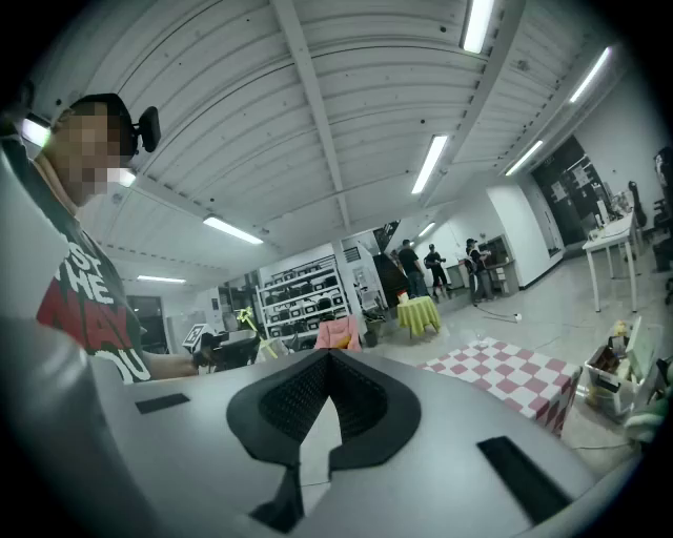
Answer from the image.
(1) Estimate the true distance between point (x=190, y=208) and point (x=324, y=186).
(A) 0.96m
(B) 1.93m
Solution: B
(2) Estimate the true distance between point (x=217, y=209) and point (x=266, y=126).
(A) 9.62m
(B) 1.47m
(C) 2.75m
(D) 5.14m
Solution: B
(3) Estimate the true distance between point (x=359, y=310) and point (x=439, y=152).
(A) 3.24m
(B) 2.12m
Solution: A
